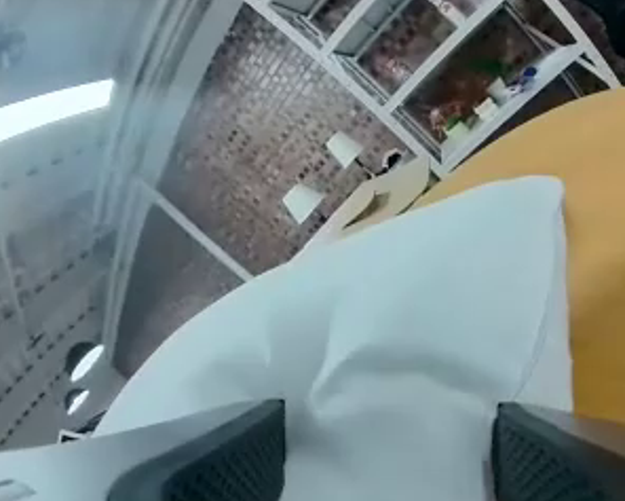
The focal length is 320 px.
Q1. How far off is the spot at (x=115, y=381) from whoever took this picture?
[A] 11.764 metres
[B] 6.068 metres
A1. B

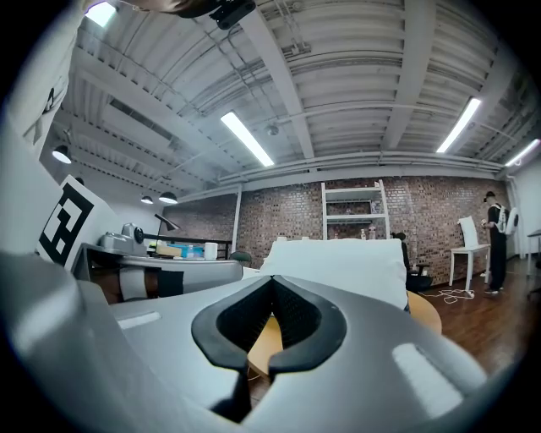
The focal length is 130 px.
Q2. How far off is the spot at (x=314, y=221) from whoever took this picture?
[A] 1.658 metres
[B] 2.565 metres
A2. B

